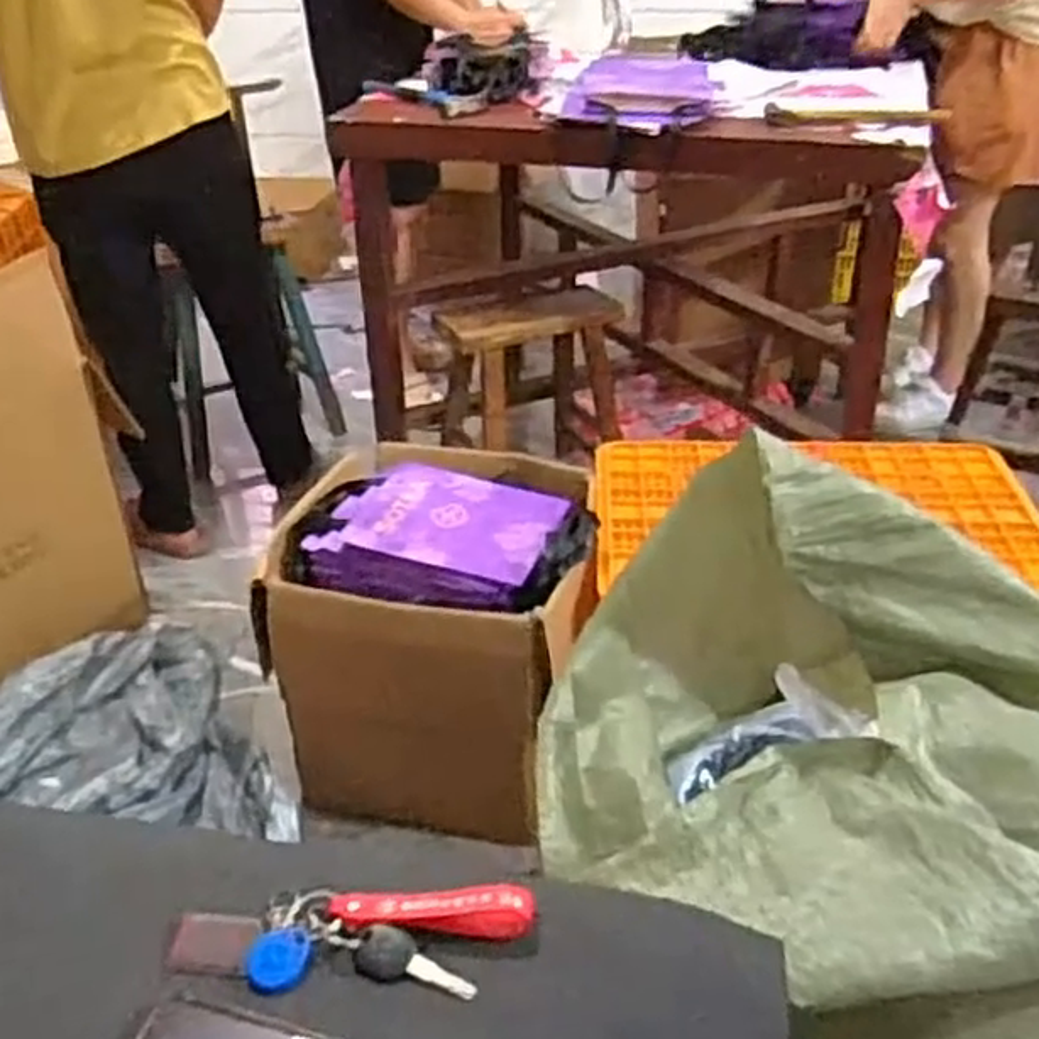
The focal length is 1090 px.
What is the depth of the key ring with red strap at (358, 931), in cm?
54.4
